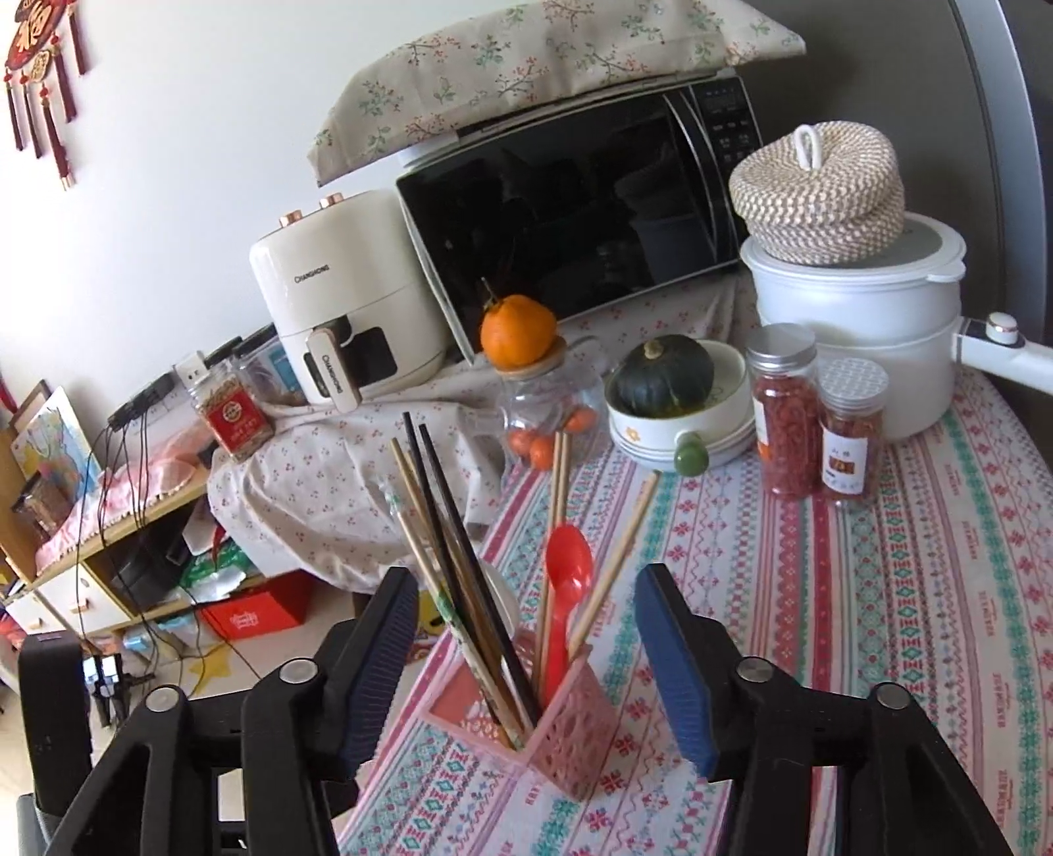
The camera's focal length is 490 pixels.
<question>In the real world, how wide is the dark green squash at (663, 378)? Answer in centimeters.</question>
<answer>around 10.6 cm</answer>
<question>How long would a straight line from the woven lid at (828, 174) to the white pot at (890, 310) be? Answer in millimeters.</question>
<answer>around 122 mm</answer>
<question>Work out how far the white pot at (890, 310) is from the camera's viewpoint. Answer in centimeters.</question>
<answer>around 30.1 cm</answer>
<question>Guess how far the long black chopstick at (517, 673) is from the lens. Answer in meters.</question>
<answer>around 0.253 m</answer>
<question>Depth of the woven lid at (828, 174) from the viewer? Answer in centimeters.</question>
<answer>around 29.5 cm</answer>
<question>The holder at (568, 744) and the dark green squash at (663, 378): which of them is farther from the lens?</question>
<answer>the dark green squash</answer>
